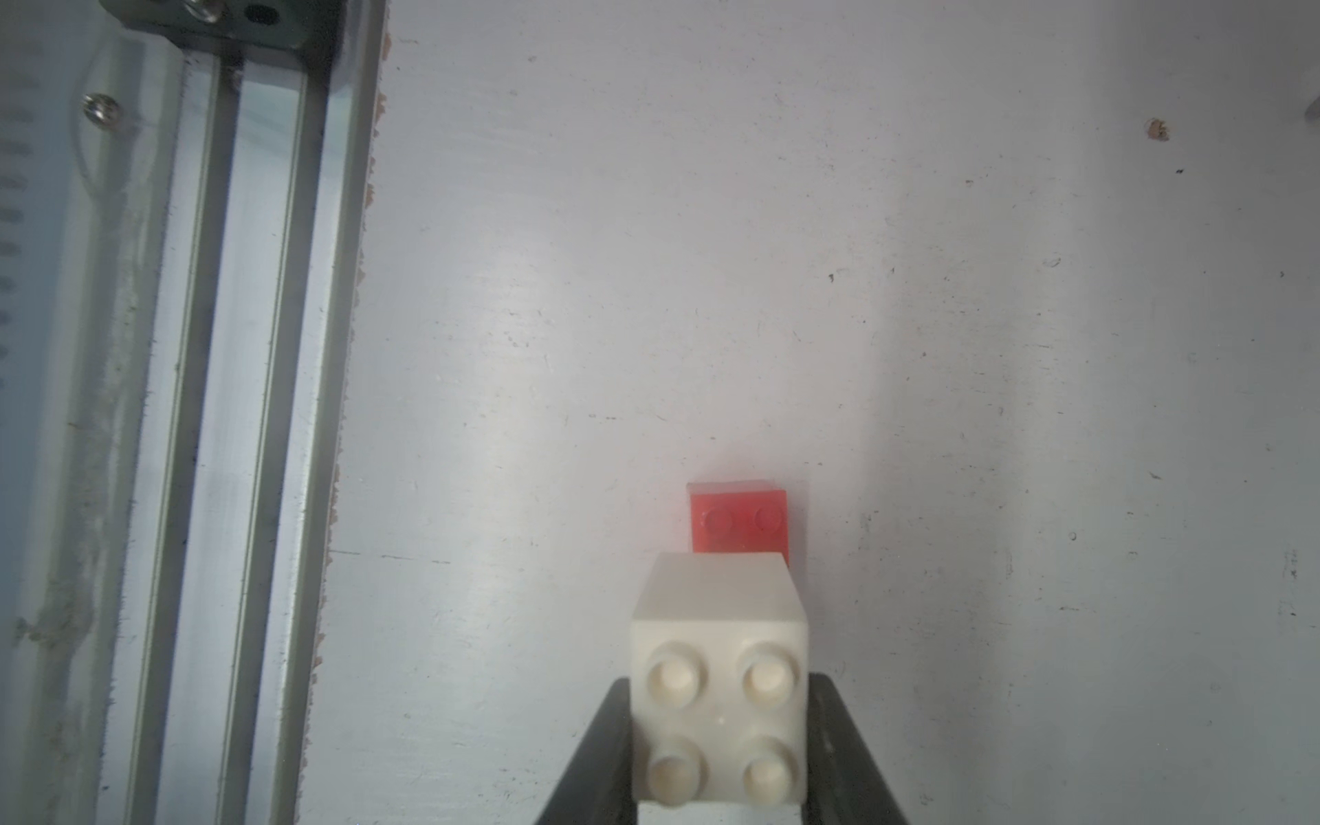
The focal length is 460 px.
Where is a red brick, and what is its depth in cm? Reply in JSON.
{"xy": [740, 524], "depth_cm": 15.5}
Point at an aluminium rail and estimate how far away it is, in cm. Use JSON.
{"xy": [235, 357], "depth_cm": 16.9}
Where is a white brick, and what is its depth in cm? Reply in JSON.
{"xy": [719, 706], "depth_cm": 8.1}
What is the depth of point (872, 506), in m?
0.187
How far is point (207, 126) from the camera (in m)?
0.167
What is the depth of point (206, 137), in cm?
16.7
